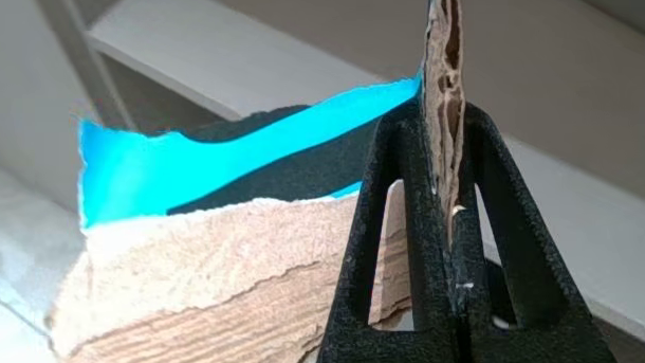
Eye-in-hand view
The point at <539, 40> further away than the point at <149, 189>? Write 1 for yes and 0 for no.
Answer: 1
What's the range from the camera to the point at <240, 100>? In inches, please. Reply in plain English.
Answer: The camera's distance to the point at <240, 100> comes out to 15.9 inches.
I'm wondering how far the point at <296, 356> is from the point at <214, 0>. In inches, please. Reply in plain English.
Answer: In the real scene, the point at <214, 0> and the point at <296, 356> are separated by 14.5 inches, point to point.
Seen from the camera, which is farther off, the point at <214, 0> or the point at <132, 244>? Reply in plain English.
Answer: For the point at <214, 0> versus the point at <132, 244>, the deeper object is the point at <214, 0>.
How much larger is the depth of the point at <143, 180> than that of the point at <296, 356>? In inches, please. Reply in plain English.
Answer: The distance from the camera to the point at <143, 180> exceeds that to the point at <296, 356> by 1.0 inches.
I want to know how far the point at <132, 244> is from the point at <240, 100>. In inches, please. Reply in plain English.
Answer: Measured point to point, the point at <132, 244> and the point at <240, 100> are 10.5 inches apart.
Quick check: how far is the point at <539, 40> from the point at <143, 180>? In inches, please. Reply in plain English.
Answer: The distance separating the point at <539, 40> and the point at <143, 180> is roughly 12.4 inches.
